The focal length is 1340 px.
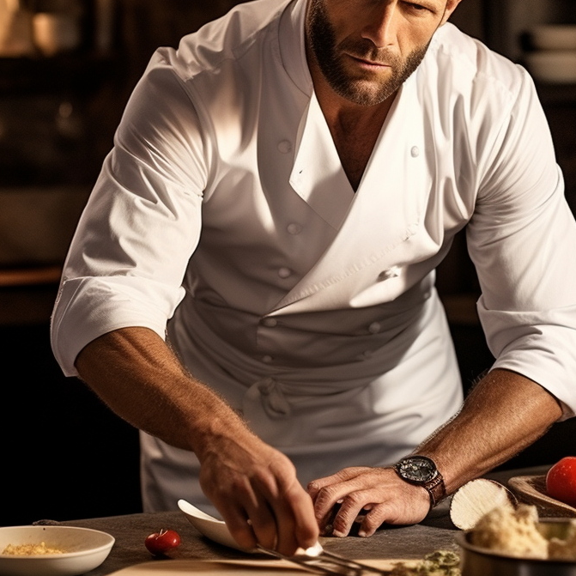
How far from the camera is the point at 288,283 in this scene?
202cm

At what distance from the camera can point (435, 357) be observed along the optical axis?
7.48 feet

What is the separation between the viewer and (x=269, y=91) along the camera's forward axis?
6.55ft

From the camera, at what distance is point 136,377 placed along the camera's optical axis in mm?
1615

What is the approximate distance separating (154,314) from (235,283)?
1.27ft

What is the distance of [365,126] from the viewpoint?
2.02 m

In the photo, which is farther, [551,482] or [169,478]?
[169,478]

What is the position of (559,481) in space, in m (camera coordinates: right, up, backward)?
(0.31, -0.22, -1.53)

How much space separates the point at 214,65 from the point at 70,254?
1.29 feet

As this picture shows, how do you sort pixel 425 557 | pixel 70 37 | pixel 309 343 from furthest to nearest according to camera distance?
pixel 70 37 > pixel 309 343 > pixel 425 557

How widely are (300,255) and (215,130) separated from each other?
227 mm

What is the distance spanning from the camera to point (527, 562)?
1.13 m

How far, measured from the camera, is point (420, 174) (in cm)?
202

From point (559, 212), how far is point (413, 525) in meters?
0.66

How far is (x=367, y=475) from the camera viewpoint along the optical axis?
5.14 feet

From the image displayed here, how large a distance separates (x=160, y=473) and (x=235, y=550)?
0.79 meters

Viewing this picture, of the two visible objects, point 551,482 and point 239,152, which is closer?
point 551,482

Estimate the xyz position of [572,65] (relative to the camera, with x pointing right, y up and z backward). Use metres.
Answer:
(0.82, 0.64, -3.81)

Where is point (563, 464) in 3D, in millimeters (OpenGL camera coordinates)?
(318, -204, -1543)

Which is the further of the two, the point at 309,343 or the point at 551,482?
the point at 309,343

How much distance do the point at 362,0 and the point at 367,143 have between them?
0.29m

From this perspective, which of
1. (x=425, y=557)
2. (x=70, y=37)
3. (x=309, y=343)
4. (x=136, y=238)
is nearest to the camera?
(x=425, y=557)

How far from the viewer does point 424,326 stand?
7.39 ft
